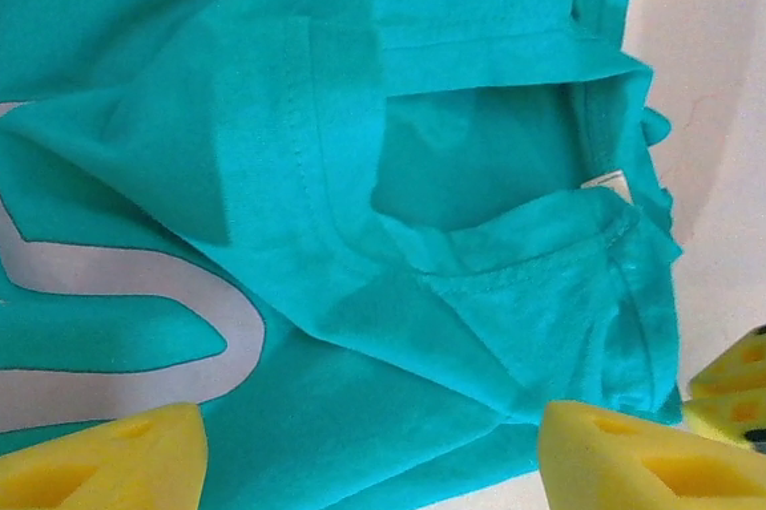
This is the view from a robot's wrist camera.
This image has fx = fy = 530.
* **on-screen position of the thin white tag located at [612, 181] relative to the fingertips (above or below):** above
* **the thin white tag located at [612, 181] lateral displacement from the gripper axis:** right: 9.2 cm
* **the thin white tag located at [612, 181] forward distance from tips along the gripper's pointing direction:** 11.8 cm
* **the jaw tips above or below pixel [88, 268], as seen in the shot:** below
